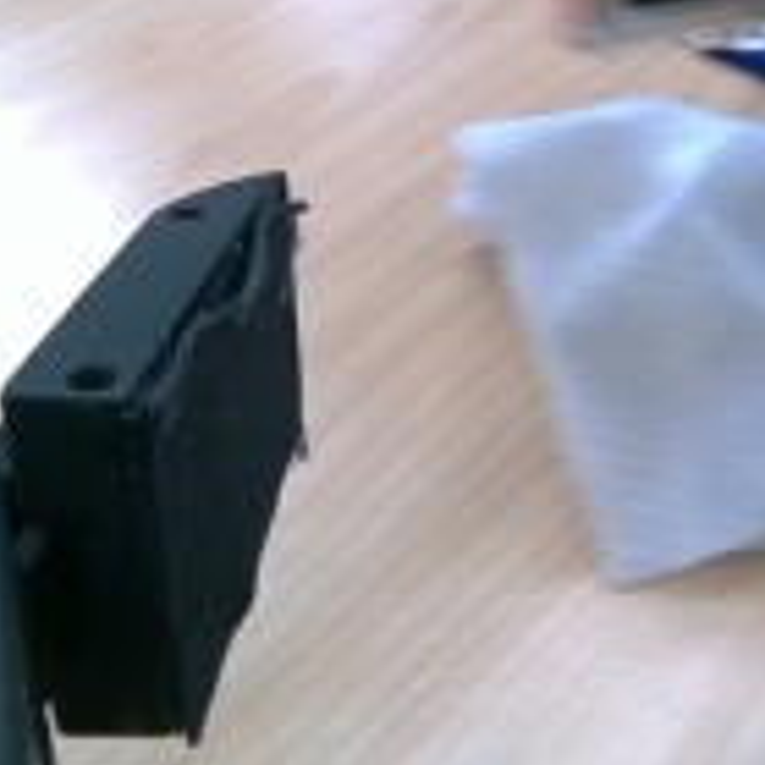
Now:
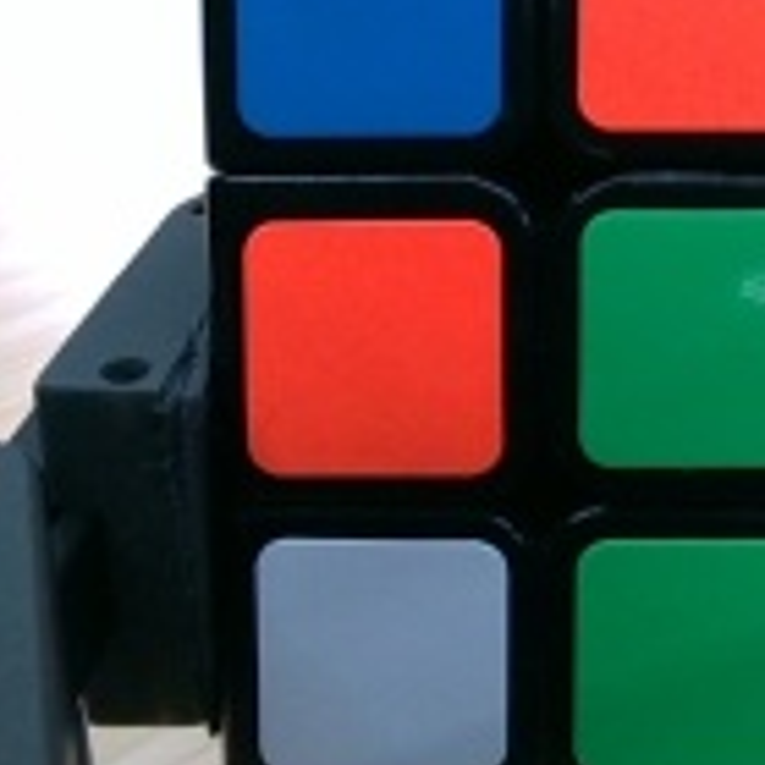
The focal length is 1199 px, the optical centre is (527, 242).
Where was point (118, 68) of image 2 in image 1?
out of view
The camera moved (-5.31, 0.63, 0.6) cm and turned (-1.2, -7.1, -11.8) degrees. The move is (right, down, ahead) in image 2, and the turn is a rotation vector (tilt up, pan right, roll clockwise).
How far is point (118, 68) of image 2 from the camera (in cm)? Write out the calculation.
Same point in image 1: out of view, so can't triangulate
Depth by eye ~ 31.6 cm
